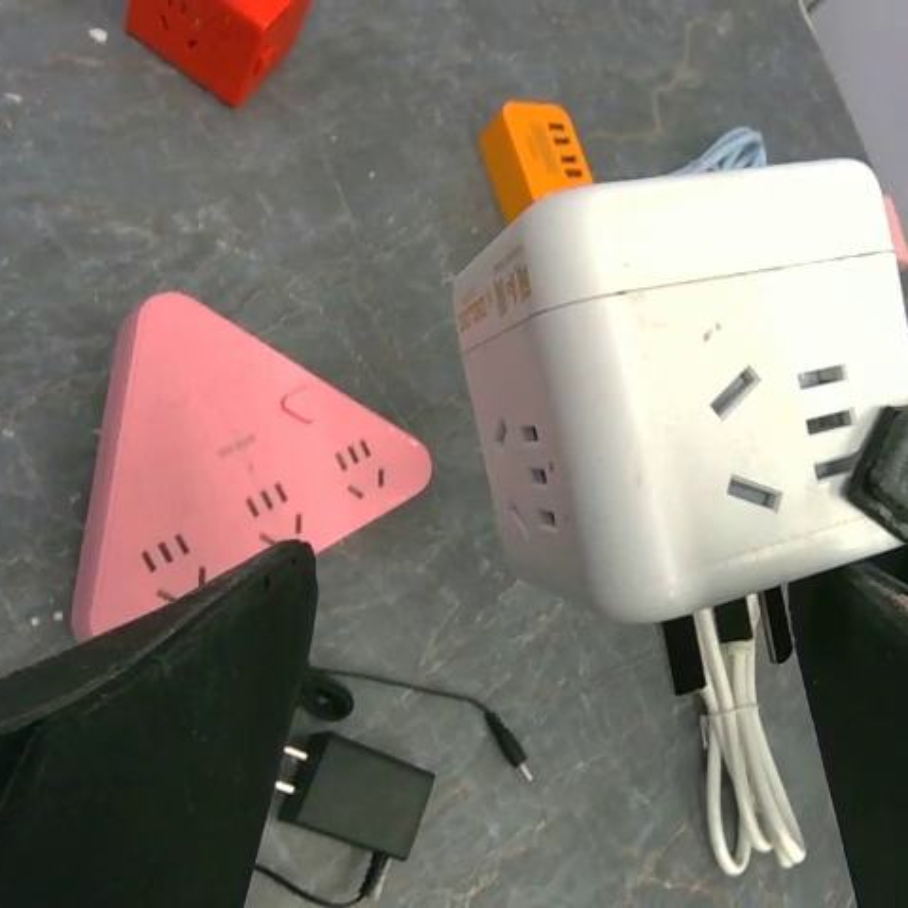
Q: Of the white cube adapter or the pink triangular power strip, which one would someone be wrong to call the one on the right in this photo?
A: the pink triangular power strip
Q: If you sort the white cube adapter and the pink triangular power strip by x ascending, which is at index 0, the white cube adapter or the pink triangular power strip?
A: the pink triangular power strip
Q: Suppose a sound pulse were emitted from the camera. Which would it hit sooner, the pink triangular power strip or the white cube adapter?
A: the white cube adapter
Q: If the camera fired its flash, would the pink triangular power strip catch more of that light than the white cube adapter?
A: no
